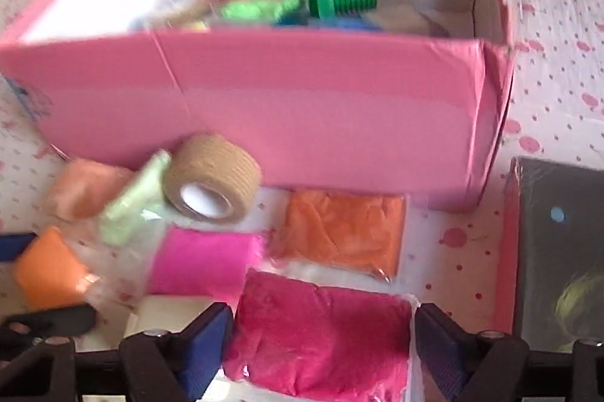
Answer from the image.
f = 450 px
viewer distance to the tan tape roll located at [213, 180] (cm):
21.2
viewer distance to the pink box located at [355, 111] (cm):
18.7
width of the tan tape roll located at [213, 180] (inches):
1.8
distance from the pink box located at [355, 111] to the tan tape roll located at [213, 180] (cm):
7.5
